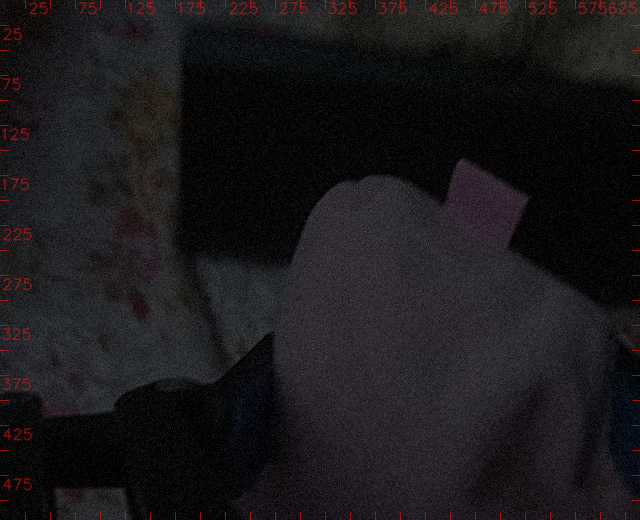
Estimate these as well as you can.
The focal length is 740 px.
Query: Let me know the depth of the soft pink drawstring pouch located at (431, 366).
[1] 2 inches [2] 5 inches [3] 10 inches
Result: 2
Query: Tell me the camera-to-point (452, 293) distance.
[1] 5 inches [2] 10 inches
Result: 1
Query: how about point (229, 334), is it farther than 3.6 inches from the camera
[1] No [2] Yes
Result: 2
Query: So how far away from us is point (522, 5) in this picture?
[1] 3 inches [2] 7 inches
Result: 2
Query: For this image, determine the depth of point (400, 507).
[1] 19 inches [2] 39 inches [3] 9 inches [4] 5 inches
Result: 4
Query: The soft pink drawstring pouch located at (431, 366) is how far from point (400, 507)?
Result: 1 inch
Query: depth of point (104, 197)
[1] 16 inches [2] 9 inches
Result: 2
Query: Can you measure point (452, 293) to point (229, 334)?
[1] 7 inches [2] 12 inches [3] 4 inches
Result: 3
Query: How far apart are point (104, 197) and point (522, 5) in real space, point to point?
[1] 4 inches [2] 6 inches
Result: 2
